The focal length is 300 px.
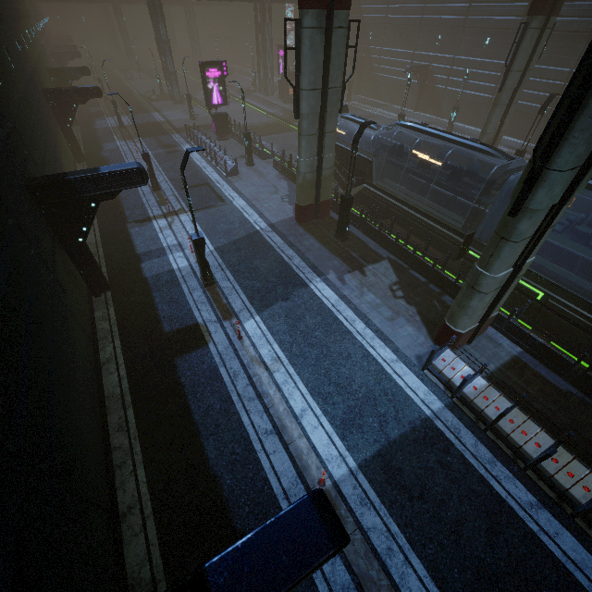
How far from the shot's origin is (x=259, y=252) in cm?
1530

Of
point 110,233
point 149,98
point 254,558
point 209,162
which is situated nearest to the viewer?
point 254,558

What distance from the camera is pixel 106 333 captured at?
11336 millimetres

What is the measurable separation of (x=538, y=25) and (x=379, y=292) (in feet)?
63.4

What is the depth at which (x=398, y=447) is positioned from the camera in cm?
849

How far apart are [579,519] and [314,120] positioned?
16.5m

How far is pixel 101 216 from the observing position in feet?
58.2

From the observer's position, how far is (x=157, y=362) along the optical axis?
411 inches

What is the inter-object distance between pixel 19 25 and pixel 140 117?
1147cm

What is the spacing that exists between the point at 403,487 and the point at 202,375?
6.87 meters

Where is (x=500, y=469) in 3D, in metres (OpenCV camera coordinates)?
(5.61, 4.75, 8.11)

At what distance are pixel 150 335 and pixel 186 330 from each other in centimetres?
133

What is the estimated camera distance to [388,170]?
58.2 ft

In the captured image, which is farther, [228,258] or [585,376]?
[228,258]

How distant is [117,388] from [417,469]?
9451 mm

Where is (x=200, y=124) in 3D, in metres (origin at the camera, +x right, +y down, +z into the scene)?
(-10.62, -19.04, 32.84)

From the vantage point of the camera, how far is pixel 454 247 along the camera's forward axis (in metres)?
13.7

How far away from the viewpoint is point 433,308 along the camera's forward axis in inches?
495

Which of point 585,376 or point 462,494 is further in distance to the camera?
point 585,376

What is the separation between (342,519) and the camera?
7.24 m

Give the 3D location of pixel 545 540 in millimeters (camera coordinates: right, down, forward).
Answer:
(5908, 5799, 7016)

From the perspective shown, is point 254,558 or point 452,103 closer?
point 254,558

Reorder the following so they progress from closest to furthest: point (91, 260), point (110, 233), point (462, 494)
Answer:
point (462, 494) < point (91, 260) < point (110, 233)
